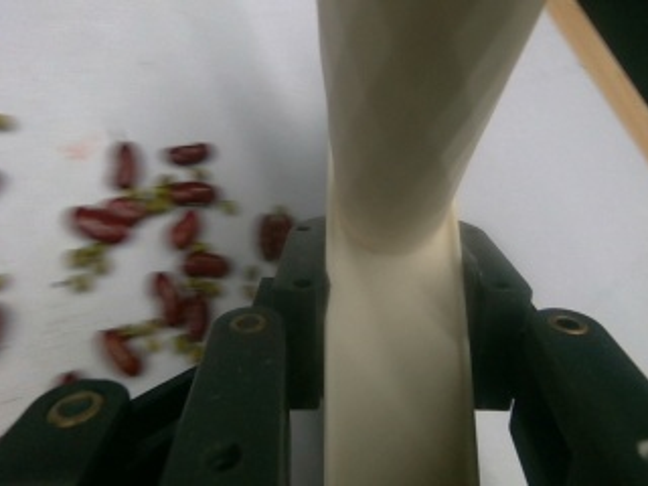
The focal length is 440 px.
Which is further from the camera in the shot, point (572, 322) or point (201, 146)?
point (201, 146)

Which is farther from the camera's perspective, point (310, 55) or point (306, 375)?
point (310, 55)

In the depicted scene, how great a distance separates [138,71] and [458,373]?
14.3 cm

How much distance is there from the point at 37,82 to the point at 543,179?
0.718 feet

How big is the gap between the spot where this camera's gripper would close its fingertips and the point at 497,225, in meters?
0.106

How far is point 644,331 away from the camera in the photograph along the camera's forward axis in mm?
211

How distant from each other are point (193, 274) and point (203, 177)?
34mm

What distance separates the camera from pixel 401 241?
0.291 ft

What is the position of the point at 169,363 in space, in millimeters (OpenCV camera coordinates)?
(-43, 33, 124)

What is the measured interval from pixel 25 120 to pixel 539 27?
0.288m

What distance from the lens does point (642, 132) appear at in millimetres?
317

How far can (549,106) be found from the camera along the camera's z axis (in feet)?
0.812

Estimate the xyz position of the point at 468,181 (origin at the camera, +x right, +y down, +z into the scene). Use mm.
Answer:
(67, -28, 199)

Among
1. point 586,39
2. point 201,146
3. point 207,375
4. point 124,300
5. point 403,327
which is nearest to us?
point 207,375

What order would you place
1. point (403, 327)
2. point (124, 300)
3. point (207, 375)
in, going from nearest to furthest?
point (207, 375), point (403, 327), point (124, 300)

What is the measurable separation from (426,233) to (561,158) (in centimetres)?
18.8

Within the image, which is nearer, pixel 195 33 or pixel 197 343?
pixel 197 343

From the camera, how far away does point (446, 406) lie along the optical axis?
0.247 feet

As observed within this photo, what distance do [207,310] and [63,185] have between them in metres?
0.055

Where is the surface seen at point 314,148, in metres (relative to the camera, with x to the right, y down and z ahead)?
(-0.003, -0.037, 0.171)

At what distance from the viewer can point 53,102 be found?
0.139 m

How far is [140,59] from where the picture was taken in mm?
156

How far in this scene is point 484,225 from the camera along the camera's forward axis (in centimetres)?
19.3

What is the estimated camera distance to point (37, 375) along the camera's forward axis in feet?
0.369

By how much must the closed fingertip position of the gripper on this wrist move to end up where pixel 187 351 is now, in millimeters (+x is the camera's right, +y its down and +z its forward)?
(-54, 24, 15)

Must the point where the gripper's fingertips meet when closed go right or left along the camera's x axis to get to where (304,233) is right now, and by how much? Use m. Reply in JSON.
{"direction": "left", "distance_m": 0.019}

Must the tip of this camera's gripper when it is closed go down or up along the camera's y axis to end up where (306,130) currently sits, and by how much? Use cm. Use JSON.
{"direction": "up", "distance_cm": 5.1}
